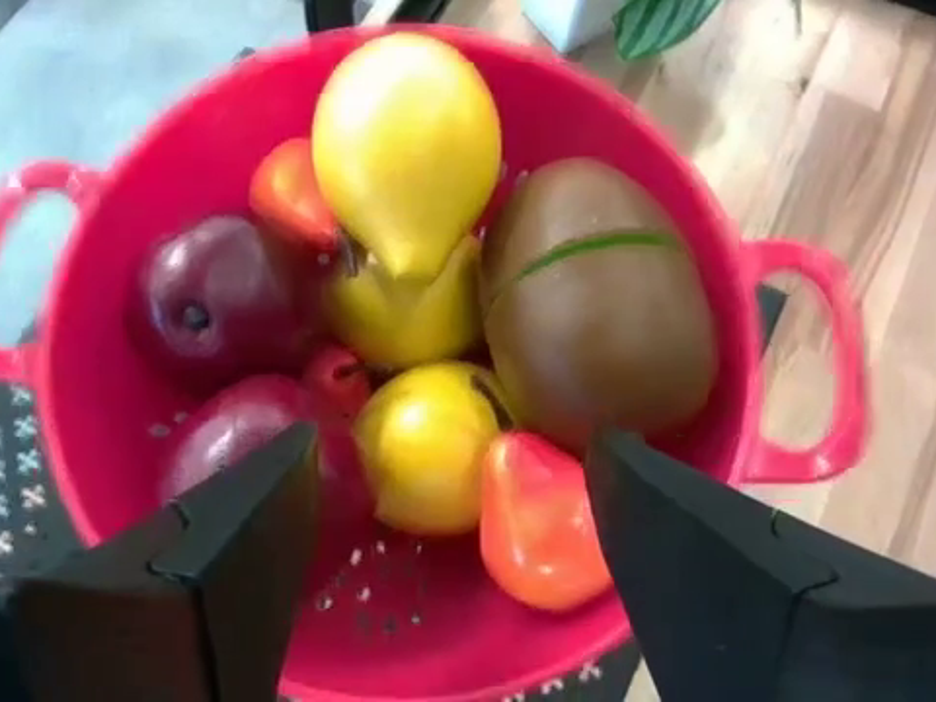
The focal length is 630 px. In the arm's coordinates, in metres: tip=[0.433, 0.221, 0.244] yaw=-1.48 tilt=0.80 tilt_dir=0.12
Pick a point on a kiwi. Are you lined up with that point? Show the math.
Kiwi: at (601, 303)
Where the gripper would land if lowered straight down: (452, 505)
Gap right in the image ~ 0.030 m
Gap up in the image ~ 0.034 m
Image right, in the arm's axes = (cos(yaw), sin(yaw)) = (cos(-1.48), sin(-1.48)) = (0.091, -0.996)
Image up, in the arm's axes = (-sin(yaw), cos(yaw)) = (0.996, 0.091)
Move = gap right * image right + gap up * image up = 0.030 * (0.091, -0.996) + 0.034 * (0.996, 0.091) = (0.037, -0.027) m
Target = tip + move = (0.433, 0.221) + (0.037, -0.027) = (0.470, 0.194) m
Distance to move = sqrt(0.037**2 + (-0.027)**2) = 0.046 m
Lined up (within 0.02 m)? 0.046 >= 0.02, so no
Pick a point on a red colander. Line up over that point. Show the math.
Red colander: at (82, 334)
Where the gripper would land if lowered straight down: (452, 505)
Gap right in the image ~ -0.079 m
Gap up in the image ~ 0.033 m
Image right, in the arm's axes = (cos(yaw), sin(yaw)) = (cos(-1.48), sin(-1.48)) = (0.091, -0.996)
Image up, in the arm's axes = (-sin(yaw), cos(yaw)) = (0.996, 0.091)
Move = gap right * image right + gap up * image up = -0.079 * (0.091, -0.996) + 0.033 * (0.996, 0.091) = (0.026, 0.082) m
Target = tip + move = (0.433, 0.221) + (0.026, 0.082) = (0.459, 0.303) m
Distance to move = sqrt(0.026**2 + 0.082**2) = 0.086 m
Lined up already (within 0.02 m)? 0.086 >= 0.02, so no
